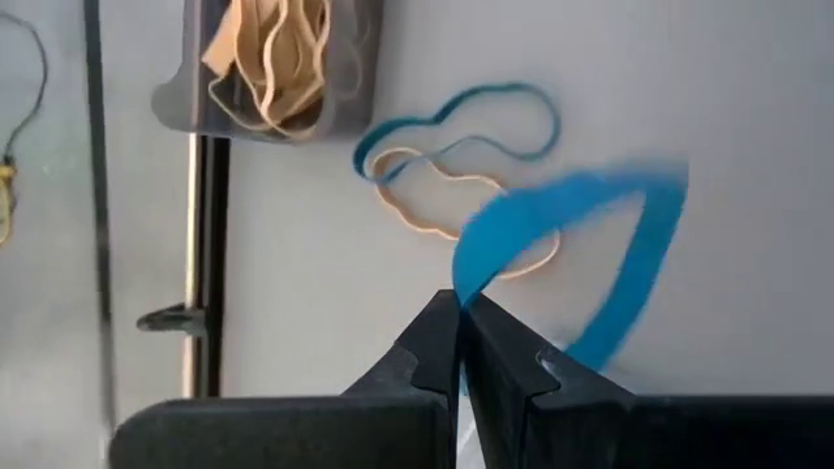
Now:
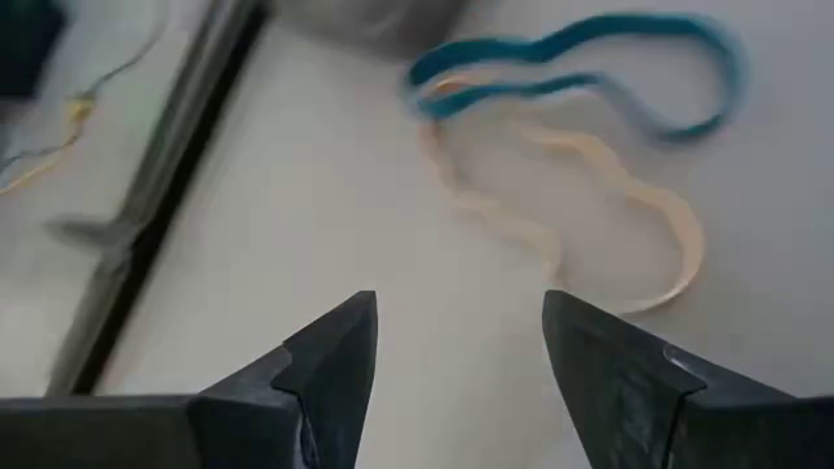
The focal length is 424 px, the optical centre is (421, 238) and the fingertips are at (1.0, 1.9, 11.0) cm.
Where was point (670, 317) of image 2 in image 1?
[547, 273]
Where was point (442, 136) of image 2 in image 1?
[390, 193]
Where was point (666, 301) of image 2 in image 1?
[543, 264]
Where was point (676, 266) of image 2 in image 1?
[545, 242]
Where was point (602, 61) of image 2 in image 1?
[474, 121]
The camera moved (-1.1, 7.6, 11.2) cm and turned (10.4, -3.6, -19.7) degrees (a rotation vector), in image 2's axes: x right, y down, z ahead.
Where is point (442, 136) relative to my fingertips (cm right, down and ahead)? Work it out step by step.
Match in image 1: (390, 193)
Lens distortion: small
Corrected for the turn = (390, 193) rotated by (-10.4, 3.6, 19.7) degrees = (420, 265)
Parallax in y = 265 - 136 = 129 px
Pixels from centre = 265 - 238 = 27 px
Depth = (focal length * move down - pixels from centre * move ahead) / parallax = (424 * 7.6 - 27 * 11.2) / 129 = (3222.4 - 302.4) / 129 = 2920 / 129 = 22.6 cm
Right of the camera = (x - centre x) * depth / focal length = (442 - 421) * 22.6 / 424 = 1.1 cm
Down from the camera = (y - centre y) * depth / focal length = (136 - 238) * 22.6 / 424 = -5.4 cm
Offset = (right, down, depth) - fingertips = (1.1, -5.4, 22.6) - (1.0, 1.9, 11.0) = (0.1, -7.3, 11.6) cm
If I closed now, would that point be between the fingertips? no
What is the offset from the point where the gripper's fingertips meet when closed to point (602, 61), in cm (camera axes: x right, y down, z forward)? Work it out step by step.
Match in image 1: (474, 121)
Lens distortion: small
Corrected for the turn = (474, 121) rotated by (-10.4, 3.6, 19.7) degrees = (522, 227)
Parallax in y = 227 - 61 = 166 px
Pixels from centre = 227 - 238 = -11 px
Depth = (focal length * move down - pixels from centre * move ahead) / parallax = (424 * 7.6 - (-11) * 11.2) / 166 = (3222.4 - (-123.2)) / 166 = 3345.6 / 166 = 20.2 cm
Right of the camera: about 8.7 cm
Down from the camera: about -8.5 cm
Offset = (right, down, depth) - fingertips = (8.7, -8.5, 20.2) - (1.0, 1.9, 11.0) = (7.7, -10.4, 9.2) cm
If I closed now, would that point be between the fingertips? no
